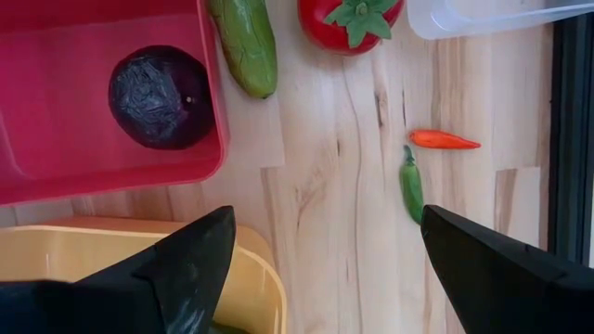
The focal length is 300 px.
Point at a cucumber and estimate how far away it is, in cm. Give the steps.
Location: (239, 15)
Edge pixels: (224, 52), (274, 38)
Apparent span = √((274 - 224)² + (52 - 38)²) = 52 px
Physical span ≈ 3.5 cm
Depth = focal length × physical span / apparent span = 300 × 3.5 / 52 = 20.2 cm
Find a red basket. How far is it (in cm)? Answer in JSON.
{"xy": [69, 152], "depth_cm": 23.3}
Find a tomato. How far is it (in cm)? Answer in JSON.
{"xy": [329, 35], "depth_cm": 18.6}
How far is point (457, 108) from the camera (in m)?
0.247
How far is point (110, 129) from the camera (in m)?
0.233
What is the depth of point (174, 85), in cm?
18.1
